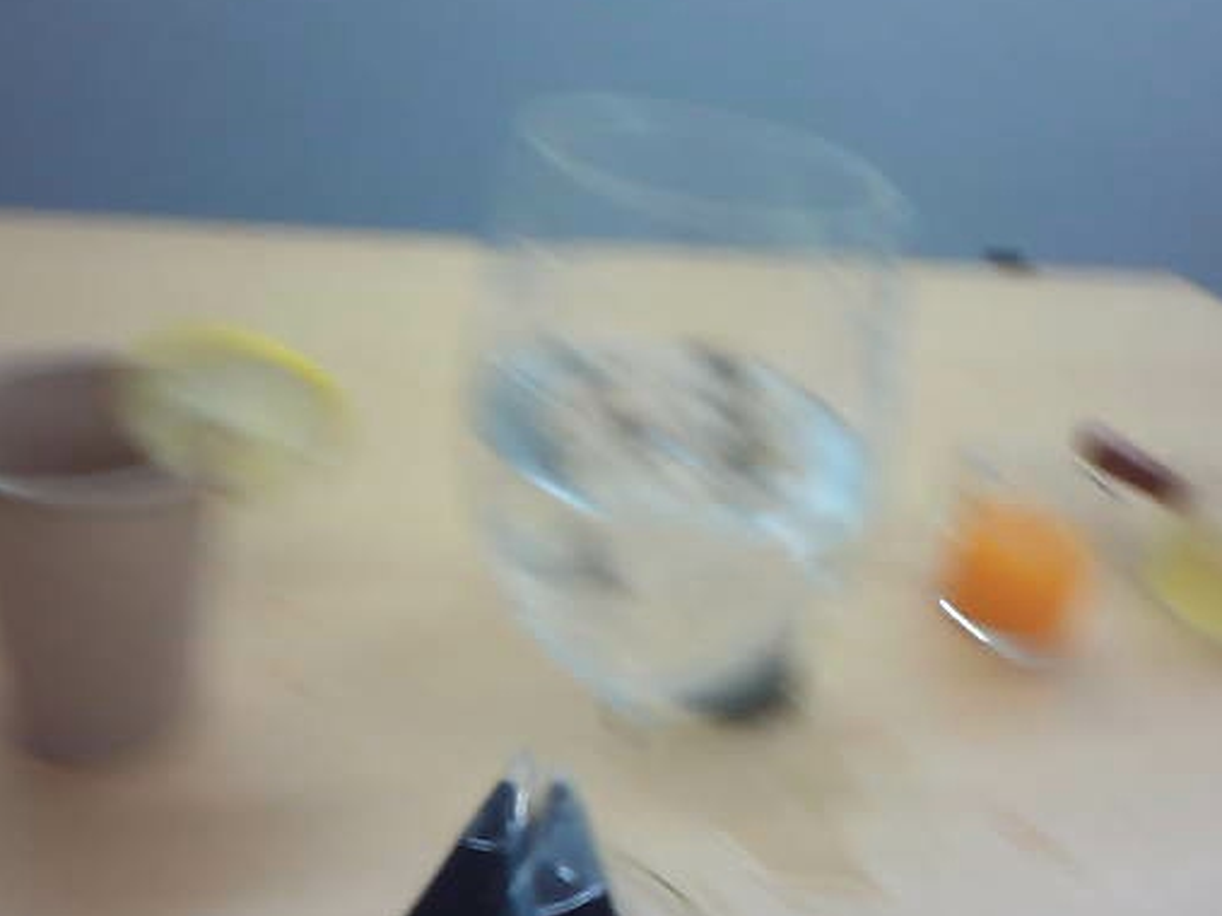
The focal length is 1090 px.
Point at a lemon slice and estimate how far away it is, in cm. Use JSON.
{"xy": [222, 406], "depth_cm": 28.2}
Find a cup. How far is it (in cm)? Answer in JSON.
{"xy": [78, 533], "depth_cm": 26.2}
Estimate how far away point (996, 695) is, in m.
0.397
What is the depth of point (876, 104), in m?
2.087
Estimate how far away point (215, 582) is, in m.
0.383
